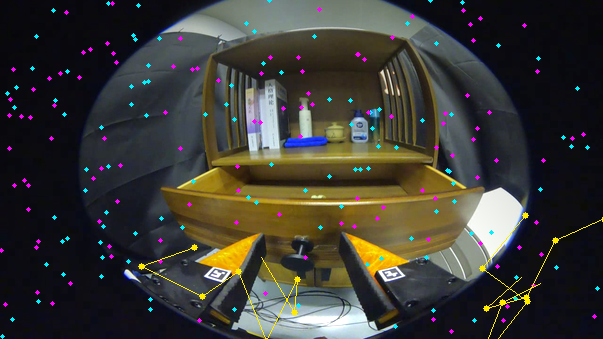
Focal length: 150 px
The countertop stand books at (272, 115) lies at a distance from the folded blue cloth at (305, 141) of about 0.140 m.
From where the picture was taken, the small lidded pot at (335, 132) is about 0.506 m away.
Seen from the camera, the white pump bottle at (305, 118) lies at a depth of 0.496 m.
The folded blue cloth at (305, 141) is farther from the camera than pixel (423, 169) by 0.193 m.
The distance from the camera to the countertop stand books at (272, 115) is 0.433 m.
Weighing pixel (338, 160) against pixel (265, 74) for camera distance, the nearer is pixel (338, 160).
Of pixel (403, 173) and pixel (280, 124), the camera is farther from pixel (280, 124).
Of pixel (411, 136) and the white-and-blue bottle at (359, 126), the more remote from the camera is the white-and-blue bottle at (359, 126).
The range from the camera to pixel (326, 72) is 0.507 m.
